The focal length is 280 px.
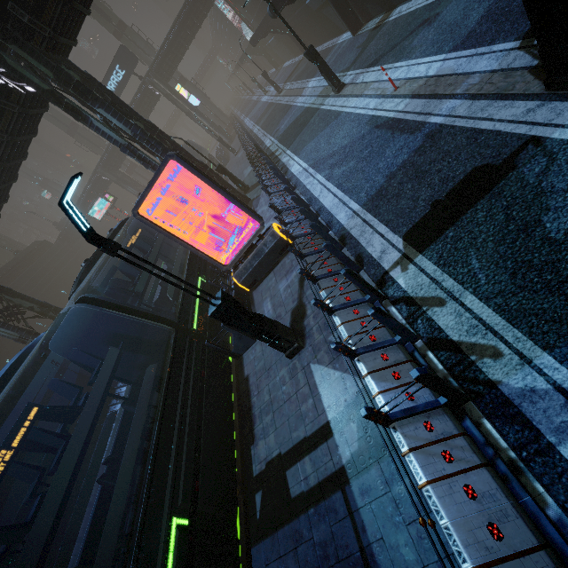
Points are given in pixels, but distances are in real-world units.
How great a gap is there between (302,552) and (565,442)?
4193 millimetres

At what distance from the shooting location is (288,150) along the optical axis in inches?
661

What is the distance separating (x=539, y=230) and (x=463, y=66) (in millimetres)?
6341

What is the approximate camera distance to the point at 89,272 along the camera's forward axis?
9.45m

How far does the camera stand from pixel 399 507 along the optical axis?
156 inches

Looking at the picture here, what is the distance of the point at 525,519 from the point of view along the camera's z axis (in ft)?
9.39

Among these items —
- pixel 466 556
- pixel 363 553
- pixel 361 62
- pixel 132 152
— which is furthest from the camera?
pixel 361 62

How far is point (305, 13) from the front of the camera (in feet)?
73.7

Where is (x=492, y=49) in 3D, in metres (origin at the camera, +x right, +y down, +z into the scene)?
(5.32, -6.00, 7.26)

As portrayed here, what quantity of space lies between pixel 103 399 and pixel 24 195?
94497 millimetres

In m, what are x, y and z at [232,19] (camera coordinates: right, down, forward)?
(-7.63, -38.79, 41.72)

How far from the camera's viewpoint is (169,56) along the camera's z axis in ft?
110

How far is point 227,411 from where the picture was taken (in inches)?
315

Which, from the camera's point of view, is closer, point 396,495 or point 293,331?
point 396,495

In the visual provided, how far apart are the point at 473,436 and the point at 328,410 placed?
8.63 feet

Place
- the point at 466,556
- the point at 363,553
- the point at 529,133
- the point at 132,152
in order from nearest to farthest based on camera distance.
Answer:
the point at 466,556
the point at 363,553
the point at 529,133
the point at 132,152

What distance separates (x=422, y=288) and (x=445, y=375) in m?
1.70

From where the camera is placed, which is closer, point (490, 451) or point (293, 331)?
point (490, 451)

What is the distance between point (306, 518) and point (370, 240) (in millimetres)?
5961

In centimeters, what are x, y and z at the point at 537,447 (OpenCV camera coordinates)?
(290, 187, 325)

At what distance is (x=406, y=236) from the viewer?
635cm

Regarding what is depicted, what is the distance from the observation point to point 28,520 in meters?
4.37

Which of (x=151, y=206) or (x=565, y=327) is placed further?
(x=151, y=206)
